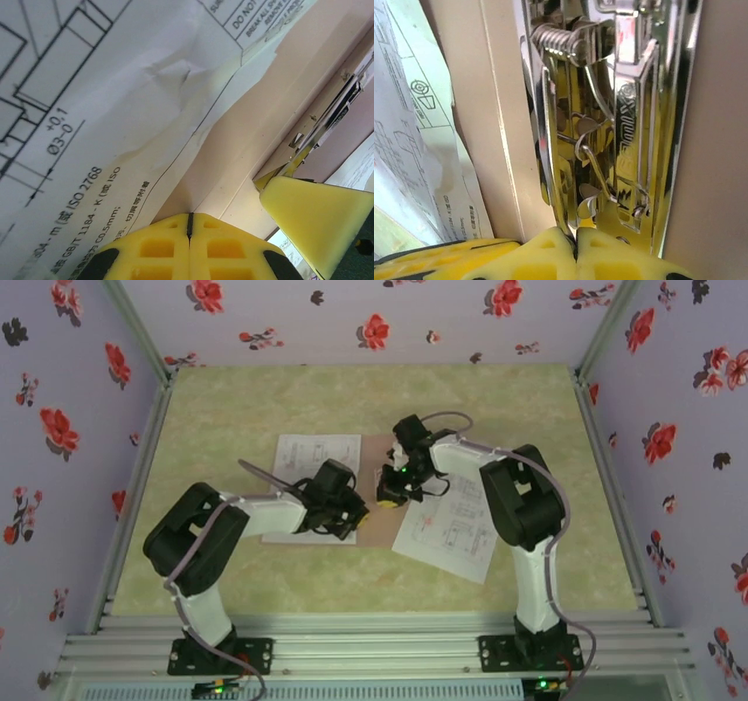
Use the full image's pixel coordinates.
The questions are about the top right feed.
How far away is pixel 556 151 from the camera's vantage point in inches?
2.97

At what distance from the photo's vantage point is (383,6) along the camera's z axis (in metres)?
0.101

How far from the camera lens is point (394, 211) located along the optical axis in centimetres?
22.5

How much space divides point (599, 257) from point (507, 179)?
5.2 cm

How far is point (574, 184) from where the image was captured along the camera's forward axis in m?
0.081

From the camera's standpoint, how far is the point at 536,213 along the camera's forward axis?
0.370ft

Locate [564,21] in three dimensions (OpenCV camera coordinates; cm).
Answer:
(0.1, -2.5, 6.1)

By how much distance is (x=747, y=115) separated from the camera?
0.051 m

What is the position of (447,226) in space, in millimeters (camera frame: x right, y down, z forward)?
(-63, 48, 166)

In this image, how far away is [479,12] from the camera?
79mm

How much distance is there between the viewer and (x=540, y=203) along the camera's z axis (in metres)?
0.108

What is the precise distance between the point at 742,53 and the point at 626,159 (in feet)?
0.109

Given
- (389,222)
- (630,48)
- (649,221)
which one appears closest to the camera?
(630,48)

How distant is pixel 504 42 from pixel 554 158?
3.4cm

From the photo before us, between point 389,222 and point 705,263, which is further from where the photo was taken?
point 389,222

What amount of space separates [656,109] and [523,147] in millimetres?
50

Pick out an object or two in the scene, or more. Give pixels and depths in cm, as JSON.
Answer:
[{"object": "metal clip", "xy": [614, 98], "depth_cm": 6.3}]
